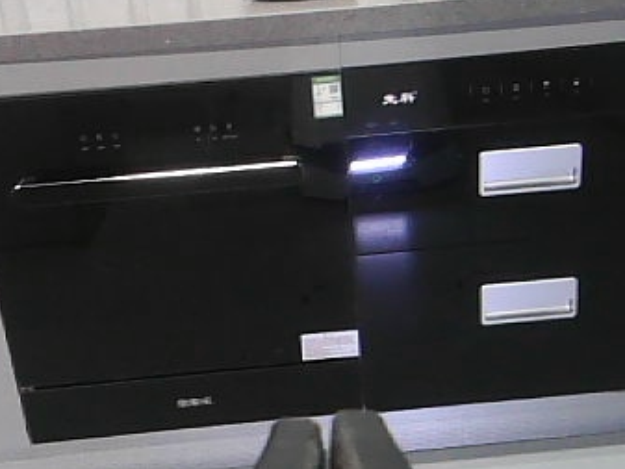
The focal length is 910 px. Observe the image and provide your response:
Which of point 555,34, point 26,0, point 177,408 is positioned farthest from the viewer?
point 26,0

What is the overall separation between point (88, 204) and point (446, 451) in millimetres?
772

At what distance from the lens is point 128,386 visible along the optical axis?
61.64 inches

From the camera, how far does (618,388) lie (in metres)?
1.622

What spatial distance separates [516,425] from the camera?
1.650 metres

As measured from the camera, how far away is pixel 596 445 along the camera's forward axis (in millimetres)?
1643

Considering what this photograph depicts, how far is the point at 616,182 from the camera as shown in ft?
4.833

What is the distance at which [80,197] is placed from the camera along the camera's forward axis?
142.4 cm

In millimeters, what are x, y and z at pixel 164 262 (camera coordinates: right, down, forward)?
(-241, 46, 1483)

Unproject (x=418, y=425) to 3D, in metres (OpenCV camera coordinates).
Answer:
(0.190, 0.345, 1.640)

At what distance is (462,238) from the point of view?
4.916 ft

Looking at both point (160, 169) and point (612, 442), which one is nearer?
point (160, 169)

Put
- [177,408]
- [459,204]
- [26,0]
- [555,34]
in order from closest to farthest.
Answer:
[555,34] < [459,204] < [177,408] < [26,0]

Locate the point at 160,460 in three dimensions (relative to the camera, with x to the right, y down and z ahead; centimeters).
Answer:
(-27.3, 40.7, 163.9)

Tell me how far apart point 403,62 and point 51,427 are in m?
0.861

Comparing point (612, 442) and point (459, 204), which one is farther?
point (612, 442)

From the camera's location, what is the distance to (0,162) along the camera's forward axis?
4.613ft

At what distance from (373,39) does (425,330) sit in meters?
0.506

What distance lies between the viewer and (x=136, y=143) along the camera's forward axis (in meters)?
1.411

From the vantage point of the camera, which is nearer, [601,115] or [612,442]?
[601,115]

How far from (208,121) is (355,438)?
4.331 ft

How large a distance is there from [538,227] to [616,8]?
36.0cm

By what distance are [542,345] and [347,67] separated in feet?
1.964
